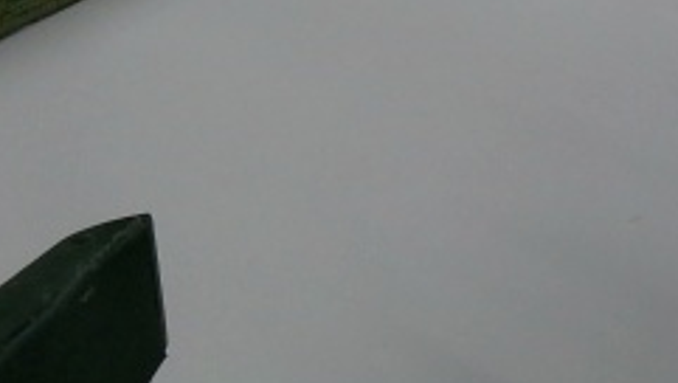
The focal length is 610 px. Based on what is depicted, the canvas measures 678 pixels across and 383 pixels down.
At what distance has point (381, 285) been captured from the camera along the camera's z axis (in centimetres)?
23.4

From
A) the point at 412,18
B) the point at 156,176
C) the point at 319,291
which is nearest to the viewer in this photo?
the point at 319,291

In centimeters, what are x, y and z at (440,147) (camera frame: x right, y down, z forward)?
(4.8, -2.0, 28.5)

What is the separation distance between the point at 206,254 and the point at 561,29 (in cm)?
23.2

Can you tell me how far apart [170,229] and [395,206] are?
100 mm

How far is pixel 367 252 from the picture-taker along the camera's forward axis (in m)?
0.25

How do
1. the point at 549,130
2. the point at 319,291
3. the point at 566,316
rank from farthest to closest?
the point at 549,130 > the point at 319,291 > the point at 566,316

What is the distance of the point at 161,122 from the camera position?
1.106 feet

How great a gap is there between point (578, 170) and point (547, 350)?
0.304 feet

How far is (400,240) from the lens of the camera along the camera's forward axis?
24.9cm

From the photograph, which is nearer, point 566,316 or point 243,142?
point 566,316

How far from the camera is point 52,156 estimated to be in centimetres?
33.0

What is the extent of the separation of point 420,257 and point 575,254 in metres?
0.06

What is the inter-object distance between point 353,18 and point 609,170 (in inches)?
7.76

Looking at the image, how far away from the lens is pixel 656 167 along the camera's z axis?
0.827 feet

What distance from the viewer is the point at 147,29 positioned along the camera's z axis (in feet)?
1.37

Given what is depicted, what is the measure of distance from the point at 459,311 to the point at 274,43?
0.23m

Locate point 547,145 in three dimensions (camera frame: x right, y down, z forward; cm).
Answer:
(9.6, -2.1, 27.4)

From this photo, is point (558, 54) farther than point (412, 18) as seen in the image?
No

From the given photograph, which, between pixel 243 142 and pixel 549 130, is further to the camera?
pixel 243 142

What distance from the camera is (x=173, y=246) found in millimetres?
268

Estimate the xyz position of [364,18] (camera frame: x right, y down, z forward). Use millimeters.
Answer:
(17, -109, 386)

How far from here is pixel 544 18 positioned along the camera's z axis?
0.35 m
